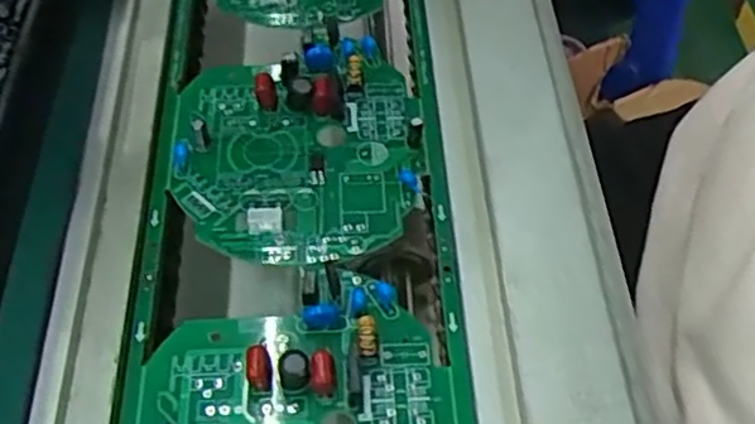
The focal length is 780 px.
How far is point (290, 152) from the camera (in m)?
0.251
